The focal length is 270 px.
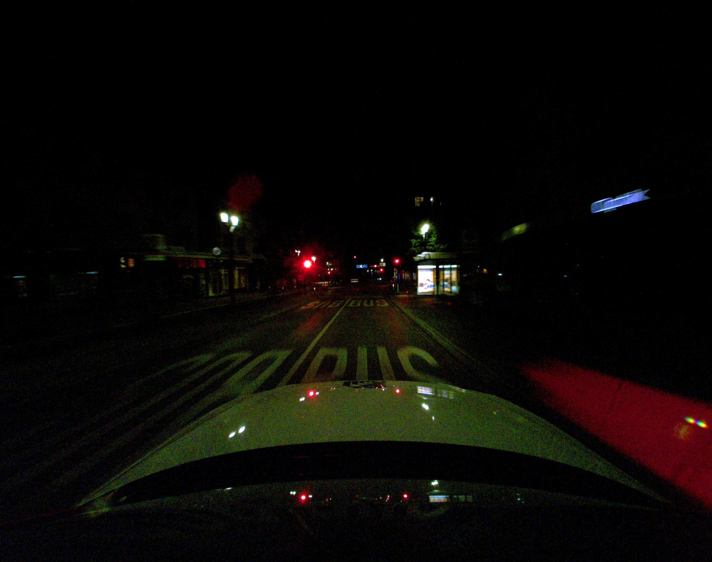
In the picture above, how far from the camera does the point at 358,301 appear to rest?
1734 centimetres

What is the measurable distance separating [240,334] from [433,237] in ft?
51.7

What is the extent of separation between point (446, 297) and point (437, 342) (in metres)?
11.2

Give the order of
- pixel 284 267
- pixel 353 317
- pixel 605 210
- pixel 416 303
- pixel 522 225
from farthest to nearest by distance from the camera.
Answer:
pixel 284 267 > pixel 416 303 > pixel 522 225 > pixel 353 317 > pixel 605 210

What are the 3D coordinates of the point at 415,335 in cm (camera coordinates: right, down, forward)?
(144, 146, 709)

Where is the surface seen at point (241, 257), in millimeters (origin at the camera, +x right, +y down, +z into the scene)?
(-10885, -1952, 24366)

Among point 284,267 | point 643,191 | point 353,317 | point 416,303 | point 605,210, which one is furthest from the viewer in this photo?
point 284,267

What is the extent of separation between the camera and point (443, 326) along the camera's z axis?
7.20 m

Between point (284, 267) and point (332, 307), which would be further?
point (284, 267)

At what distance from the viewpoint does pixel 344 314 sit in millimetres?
11384

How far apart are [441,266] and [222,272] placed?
1781 centimetres

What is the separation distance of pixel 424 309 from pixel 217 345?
7.64 meters

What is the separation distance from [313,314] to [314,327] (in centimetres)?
333

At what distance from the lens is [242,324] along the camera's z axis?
9.40 meters

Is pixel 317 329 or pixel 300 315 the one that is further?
pixel 300 315

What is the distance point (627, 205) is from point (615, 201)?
1.19ft

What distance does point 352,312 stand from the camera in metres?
12.0

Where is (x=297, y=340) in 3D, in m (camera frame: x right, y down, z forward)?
(-1.58, 1.51, 6.67)

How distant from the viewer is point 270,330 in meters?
8.24

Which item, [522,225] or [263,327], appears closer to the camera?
[263,327]

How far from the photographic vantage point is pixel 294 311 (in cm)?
1331

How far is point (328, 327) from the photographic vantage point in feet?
26.7

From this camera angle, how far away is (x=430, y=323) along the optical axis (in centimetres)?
776
